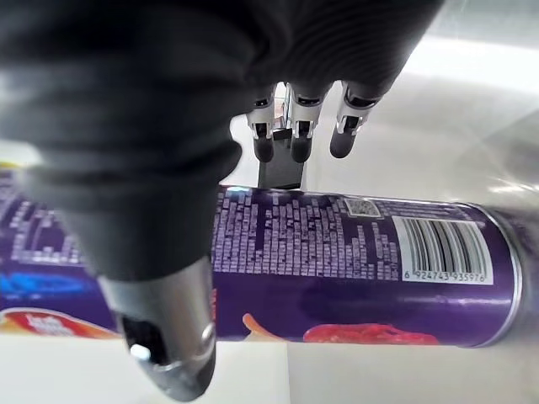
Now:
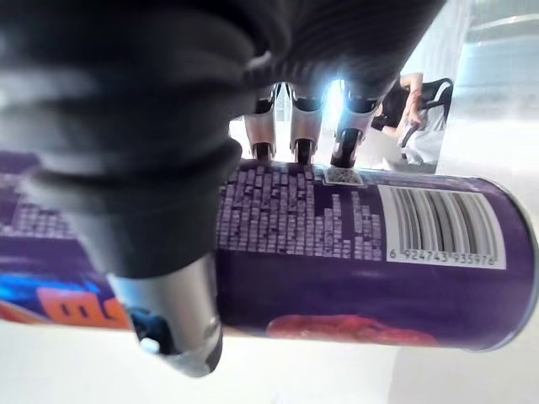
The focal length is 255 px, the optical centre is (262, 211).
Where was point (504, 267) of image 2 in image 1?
moved
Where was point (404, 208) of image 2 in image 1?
moved
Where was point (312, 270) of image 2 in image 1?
moved
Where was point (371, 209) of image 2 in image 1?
moved
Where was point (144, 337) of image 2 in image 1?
on the gripper
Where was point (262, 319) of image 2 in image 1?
moved
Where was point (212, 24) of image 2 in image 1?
on the gripper
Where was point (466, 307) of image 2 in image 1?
moved
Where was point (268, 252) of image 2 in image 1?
moved
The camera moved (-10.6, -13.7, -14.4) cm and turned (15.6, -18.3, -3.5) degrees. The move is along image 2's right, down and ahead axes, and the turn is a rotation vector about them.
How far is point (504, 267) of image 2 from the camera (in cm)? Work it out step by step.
In image 1: it moved, so can't triangulate
Depth by eye ≈ 9.0 cm
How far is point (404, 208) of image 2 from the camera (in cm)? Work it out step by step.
In image 1: it moved, so can't triangulate
Depth by eye ≈ 9.9 cm
